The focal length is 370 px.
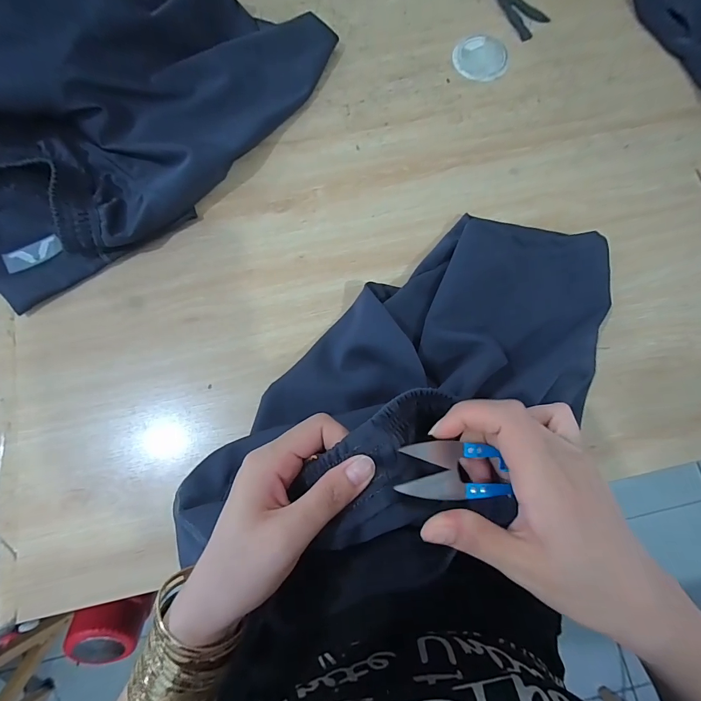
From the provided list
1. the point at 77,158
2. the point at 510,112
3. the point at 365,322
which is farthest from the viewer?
the point at 510,112

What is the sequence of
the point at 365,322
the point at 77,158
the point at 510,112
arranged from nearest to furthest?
the point at 365,322 < the point at 77,158 < the point at 510,112

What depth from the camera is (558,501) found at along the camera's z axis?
166 mm

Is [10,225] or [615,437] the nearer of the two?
[615,437]

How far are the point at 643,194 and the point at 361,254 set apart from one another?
0.32 meters

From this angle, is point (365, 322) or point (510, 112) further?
point (510, 112)

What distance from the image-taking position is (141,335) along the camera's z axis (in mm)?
381

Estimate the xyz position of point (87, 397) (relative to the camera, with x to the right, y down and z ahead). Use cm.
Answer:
(-26.3, 4.7, 36.9)

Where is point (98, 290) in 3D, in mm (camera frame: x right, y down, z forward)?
(-265, -63, 388)

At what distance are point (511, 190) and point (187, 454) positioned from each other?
442 millimetres

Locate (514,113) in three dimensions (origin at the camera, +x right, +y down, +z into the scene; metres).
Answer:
(0.193, -0.278, 0.433)

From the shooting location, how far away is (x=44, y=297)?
15.15 inches

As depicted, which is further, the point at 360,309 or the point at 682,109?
the point at 682,109

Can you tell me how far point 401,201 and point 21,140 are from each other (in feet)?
1.33

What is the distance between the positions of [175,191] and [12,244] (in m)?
0.18

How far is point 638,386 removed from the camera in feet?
1.20

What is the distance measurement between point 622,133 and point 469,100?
0.582ft

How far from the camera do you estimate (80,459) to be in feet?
1.18

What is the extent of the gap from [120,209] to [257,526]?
0.37 metres

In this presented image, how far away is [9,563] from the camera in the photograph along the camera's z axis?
0.34 meters

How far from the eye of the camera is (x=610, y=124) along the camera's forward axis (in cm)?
42.7

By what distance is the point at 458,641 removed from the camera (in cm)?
28.0

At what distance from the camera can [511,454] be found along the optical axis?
17.5cm
